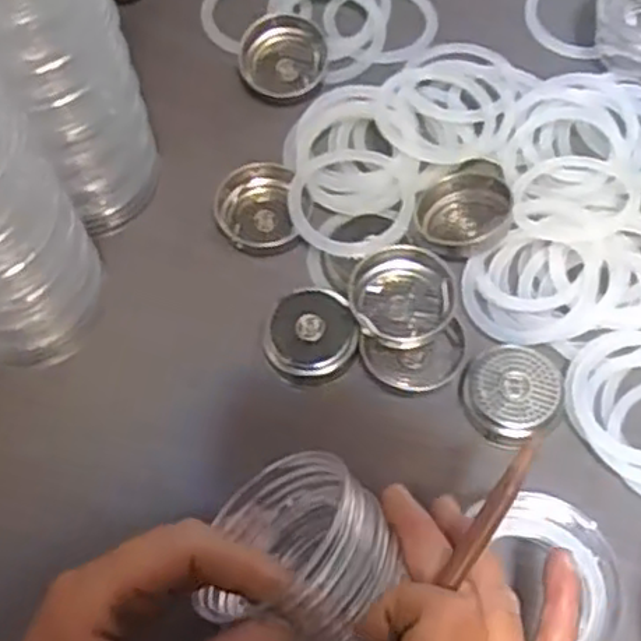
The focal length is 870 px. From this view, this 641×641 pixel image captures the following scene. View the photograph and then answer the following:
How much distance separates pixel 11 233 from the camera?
316 millimetres

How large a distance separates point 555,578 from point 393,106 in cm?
24.2

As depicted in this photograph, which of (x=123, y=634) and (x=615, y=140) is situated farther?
(x=615, y=140)

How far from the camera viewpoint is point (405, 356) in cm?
38.2

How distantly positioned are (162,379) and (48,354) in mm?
53

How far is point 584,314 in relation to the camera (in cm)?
37.2

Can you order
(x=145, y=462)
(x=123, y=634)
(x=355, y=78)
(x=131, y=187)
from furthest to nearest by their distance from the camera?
(x=355, y=78), (x=131, y=187), (x=145, y=462), (x=123, y=634)

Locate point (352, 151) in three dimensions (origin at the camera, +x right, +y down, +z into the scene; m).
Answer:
(0.016, -0.082, 0.429)

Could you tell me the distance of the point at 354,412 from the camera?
37.4 cm

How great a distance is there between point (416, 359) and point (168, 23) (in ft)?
0.759

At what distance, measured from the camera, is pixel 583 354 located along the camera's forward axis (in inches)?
14.62

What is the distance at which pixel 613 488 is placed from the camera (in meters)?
0.350

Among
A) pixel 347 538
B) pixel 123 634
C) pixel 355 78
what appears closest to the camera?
pixel 123 634

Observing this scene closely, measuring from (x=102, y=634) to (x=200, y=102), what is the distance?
0.945 feet

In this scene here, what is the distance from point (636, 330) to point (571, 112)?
0.401 feet

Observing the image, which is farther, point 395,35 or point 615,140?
point 395,35

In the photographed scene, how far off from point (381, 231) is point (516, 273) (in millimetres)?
64

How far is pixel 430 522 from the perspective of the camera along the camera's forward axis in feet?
0.960

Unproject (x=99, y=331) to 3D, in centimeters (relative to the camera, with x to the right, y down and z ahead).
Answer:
(-9.9, 0.5, 39.1)

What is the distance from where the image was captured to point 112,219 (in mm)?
422

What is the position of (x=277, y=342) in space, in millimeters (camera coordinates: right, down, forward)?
(-19, 10, 383)

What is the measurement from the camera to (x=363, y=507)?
28.3 cm

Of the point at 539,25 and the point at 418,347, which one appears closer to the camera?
the point at 418,347
